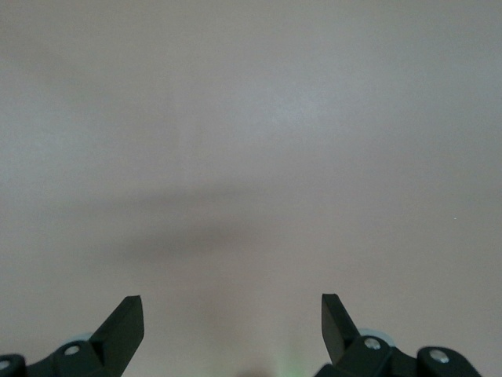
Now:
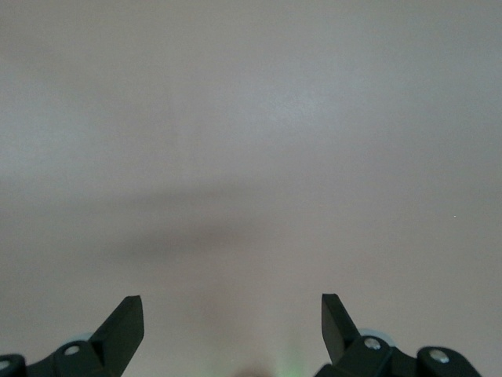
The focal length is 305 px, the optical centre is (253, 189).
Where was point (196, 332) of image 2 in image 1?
[196, 333]
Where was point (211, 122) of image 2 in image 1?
[212, 123]
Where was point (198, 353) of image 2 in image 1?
[198, 354]
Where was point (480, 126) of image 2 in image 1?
[479, 128]
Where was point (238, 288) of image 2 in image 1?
[239, 289]
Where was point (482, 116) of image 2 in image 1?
[481, 118]
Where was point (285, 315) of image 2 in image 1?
[285, 316]
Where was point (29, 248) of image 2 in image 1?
[30, 249]
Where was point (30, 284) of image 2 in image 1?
[30, 285]
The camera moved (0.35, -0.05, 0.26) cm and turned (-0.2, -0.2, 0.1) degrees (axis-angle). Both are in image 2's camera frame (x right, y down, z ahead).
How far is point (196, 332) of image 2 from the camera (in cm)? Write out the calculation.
In image 1: (196, 333)
Lens distortion: small
Corrected for the turn = (196, 333) rotated by (0.2, 0.2, -0.1) degrees = (197, 332)
Shift in x = 197 - 196 = 1 px, too small to triangulate
Depth ≈ 69.2 cm
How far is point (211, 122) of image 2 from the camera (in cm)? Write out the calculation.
In image 1: (212, 123)
Lens distortion: small
Corrected for the turn = (212, 123) rotated by (0.2, 0.2, -0.1) degrees = (213, 122)
Shift in x = 213 - 211 = 2 px, too small to triangulate
Depth ≈ 61.1 cm
